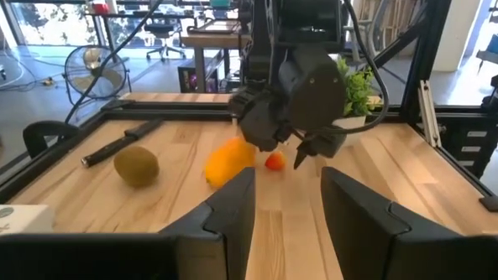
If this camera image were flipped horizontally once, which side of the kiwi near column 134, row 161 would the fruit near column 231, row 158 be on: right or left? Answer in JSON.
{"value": "left"}
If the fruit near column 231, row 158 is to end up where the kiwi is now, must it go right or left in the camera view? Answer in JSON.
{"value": "left"}
